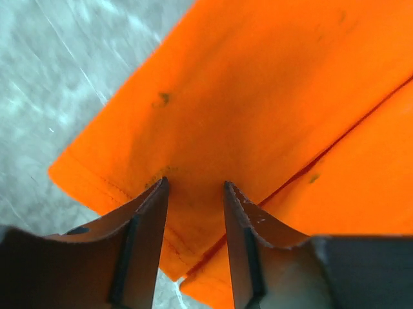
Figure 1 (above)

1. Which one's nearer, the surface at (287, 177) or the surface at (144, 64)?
The surface at (144, 64)
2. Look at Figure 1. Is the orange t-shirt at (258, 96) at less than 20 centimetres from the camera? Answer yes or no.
Yes
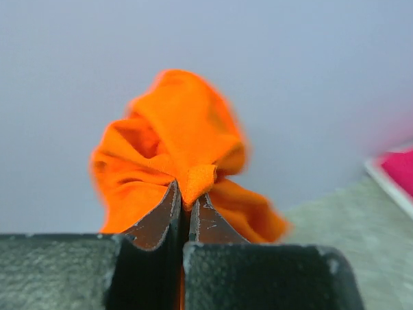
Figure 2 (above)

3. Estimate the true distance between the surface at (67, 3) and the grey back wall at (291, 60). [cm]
31.0 centimetres
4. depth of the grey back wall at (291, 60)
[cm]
41.0 centimetres
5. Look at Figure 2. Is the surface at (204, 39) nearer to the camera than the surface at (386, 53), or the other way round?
The surface at (204, 39)
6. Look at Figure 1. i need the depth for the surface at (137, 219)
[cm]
8.6 centimetres
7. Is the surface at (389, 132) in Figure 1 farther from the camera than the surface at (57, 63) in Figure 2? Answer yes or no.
No
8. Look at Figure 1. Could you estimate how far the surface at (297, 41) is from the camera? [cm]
12.6 centimetres
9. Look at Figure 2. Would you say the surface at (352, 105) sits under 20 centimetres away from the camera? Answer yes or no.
No
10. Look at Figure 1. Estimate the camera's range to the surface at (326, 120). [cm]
13.8 centimetres
